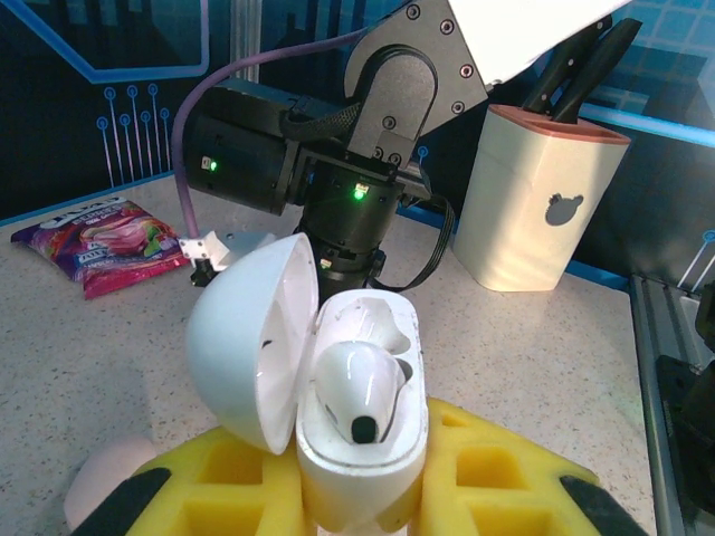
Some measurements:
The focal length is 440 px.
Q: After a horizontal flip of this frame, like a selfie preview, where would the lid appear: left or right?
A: right
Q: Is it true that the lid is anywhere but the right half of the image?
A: yes
